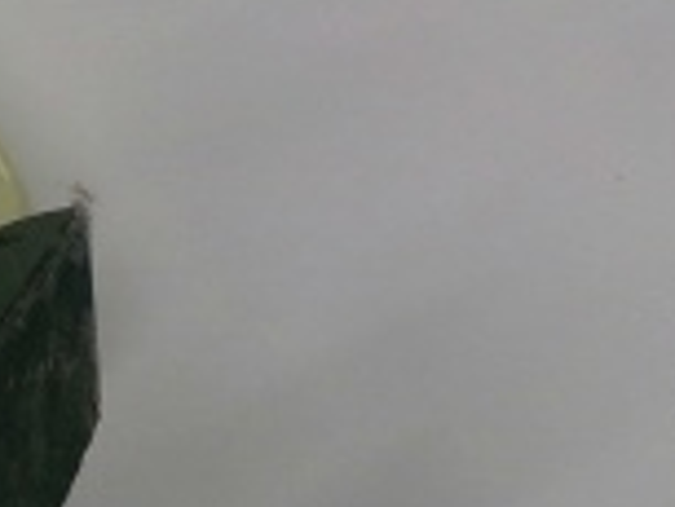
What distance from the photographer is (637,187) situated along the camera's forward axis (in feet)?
0.689

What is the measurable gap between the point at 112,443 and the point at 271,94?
0.089m

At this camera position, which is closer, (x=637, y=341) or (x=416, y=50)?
(x=637, y=341)

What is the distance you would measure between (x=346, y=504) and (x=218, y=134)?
0.086 meters

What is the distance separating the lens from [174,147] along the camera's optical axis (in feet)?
0.672

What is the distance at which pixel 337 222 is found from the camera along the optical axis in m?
0.197

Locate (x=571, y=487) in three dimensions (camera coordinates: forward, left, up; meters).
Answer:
(0.170, -0.040, -0.041)

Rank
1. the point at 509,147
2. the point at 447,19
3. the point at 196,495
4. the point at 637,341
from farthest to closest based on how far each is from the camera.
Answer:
the point at 447,19, the point at 509,147, the point at 637,341, the point at 196,495

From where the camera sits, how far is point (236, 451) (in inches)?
6.59

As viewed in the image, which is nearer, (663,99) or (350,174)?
(350,174)

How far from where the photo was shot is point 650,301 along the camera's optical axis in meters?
0.193

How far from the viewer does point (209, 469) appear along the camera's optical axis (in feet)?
0.541

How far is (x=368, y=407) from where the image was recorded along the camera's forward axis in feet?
0.573

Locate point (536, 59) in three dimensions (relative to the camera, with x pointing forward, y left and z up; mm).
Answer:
(230, -47, 47)

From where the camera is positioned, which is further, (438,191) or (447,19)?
(447,19)

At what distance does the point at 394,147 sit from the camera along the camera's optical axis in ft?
0.690

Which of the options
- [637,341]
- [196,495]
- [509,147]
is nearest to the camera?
[196,495]

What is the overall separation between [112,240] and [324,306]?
44 millimetres

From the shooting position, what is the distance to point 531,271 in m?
0.195

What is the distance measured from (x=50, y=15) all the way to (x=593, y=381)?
14.8 centimetres

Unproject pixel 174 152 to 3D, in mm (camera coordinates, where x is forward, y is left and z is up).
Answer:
(204, 35, 22)
